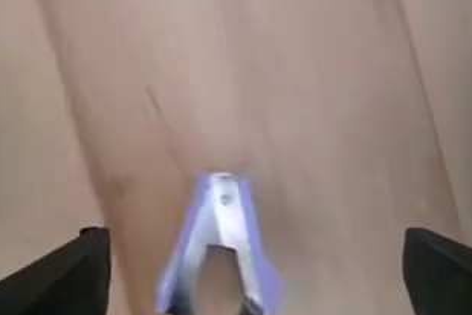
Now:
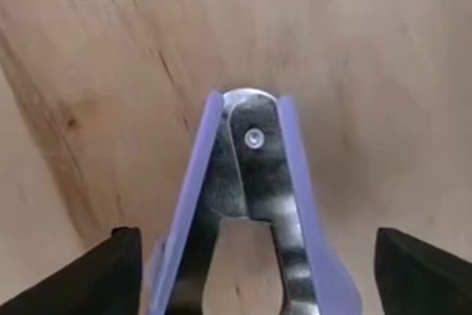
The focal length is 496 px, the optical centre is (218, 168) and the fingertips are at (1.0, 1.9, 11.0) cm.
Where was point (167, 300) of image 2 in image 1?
[171, 288]
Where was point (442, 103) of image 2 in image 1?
[341, 189]
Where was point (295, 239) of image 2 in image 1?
[248, 259]
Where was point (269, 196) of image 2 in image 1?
[233, 233]
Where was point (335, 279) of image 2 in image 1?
[272, 283]
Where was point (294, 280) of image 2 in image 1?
[247, 283]
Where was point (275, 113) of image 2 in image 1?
[237, 186]
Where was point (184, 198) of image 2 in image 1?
[183, 233]
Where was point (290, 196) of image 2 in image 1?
[245, 233]
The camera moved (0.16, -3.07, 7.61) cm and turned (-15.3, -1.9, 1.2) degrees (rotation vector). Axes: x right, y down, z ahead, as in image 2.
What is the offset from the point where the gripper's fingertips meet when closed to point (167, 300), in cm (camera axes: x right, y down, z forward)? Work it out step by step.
In image 1: (171, 288)
Lens distortion: small
Corrected for the turn = (171, 288) rotated by (15.3, 1.9, -1.2) degrees = (190, 154)
Disparity in y = 154 - 300 = -146 px
Pixels from centre = 154 - 168 = -14 px
Depth = (focal length * move down - pixels from centre * move ahead) / disparity = (496 * (-3.07) - (-14) * 7.61) / (-146) = (-1522.72 - (-106.54)) / (-146) = -1416.18 / (-146) = 9.7 cm
Right of the camera = (x - centre x) * depth / focal length = (167 - 218) * 9.7 / 496 = -1.0 cm
Down from the camera = (y - centre y) * depth / focal length = (300 - 168) * 9.7 / 496 = 2.6 cm
Offset = (right, down, depth) - fingertips = (-1.0, 2.6, 9.7) - (1.0, 1.9, 11.0) = (-2.0, 0.7, -1.3) cm
If I closed now, would that point be between the fingertips? yes
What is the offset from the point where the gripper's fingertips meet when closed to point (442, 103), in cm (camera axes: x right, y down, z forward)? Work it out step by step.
In image 1: (341, 189)
Lens distortion: small
Corrected for the turn = (341, 189) rotated by (15.3, 1.9, -1.2) degrees = (361, 51)
Disparity in x = 361 - 442 = -81 px
Pixels from centre = 361 - 218 = 143 px
Depth = (focal length * move right - pixels from centre * move ahead) / disparity = (496 * 0.16 - 143 * 7.61) / (-81) = (79.36 - 1088.23) / (-81) = -1008.87 / (-81) = 12.5 cm
Right of the camera = (x - centre x) * depth / focal length = (442 - 218) * 12.5 / 496 = 5.6 cm
Down from the camera = (y - centre y) * depth / focal length = (103 - 168) * 12.5 / 496 = -1.6 cm
Offset = (right, down, depth) - fingertips = (5.6, -1.6, 12.5) - (1.0, 1.9, 11.0) = (4.6, -3.5, 1.5) cm
If I closed now, would that point be between the fingertips? no
